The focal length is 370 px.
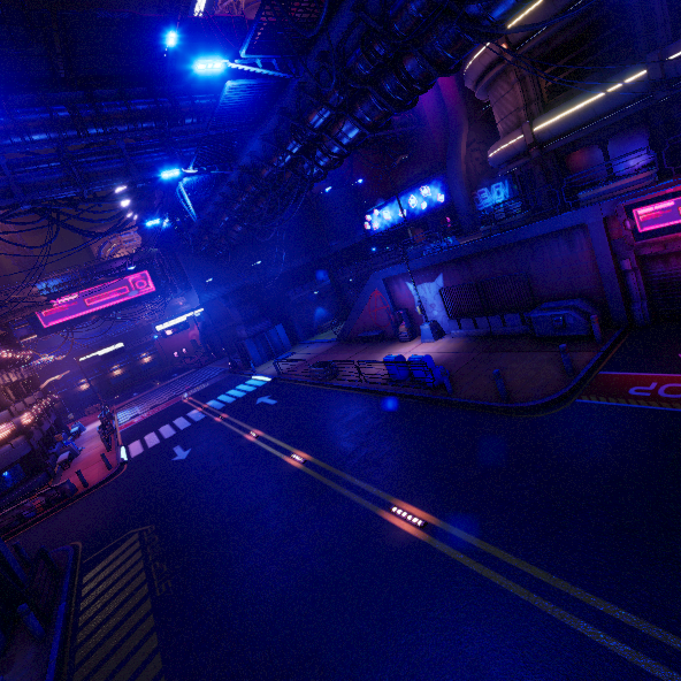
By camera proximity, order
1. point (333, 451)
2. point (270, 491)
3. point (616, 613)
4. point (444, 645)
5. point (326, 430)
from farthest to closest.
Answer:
point (326, 430) > point (333, 451) > point (270, 491) > point (444, 645) > point (616, 613)

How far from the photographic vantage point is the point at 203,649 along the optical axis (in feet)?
26.4

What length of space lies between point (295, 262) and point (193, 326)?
4169 cm

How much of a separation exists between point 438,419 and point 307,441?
5.68 metres

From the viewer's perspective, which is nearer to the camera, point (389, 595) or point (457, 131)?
point (389, 595)

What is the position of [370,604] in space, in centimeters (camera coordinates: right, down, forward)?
(61, 519, 740)

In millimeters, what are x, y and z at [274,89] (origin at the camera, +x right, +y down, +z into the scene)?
(-2364, -9051, 13037)

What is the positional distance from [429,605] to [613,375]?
8.96 meters

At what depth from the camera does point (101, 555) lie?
1354 cm

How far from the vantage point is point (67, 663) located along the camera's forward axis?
30.5 feet

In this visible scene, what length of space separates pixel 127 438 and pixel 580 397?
1181 inches

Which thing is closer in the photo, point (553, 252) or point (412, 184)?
point (553, 252)

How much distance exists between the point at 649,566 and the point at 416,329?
1777 cm

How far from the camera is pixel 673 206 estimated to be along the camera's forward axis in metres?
10.9

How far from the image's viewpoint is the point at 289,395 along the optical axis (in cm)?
2284

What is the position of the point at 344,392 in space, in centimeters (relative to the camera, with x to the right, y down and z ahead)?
(23, 270, 1934)

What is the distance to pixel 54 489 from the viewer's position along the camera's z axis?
20.2 m

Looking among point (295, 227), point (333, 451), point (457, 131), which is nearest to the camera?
point (333, 451)

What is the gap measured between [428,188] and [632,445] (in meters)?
29.2

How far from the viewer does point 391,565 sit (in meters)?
8.06

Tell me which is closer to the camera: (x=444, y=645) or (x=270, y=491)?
(x=444, y=645)

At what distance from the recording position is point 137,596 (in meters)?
10.6

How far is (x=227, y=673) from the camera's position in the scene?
24.0 ft
